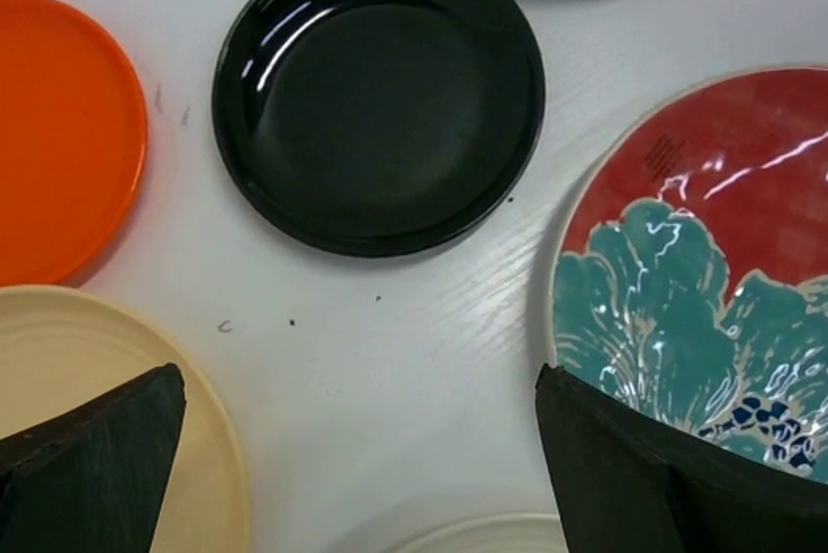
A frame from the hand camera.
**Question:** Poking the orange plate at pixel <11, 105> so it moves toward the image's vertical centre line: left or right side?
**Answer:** Left.

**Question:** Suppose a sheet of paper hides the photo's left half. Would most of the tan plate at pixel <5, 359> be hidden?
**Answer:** Yes.

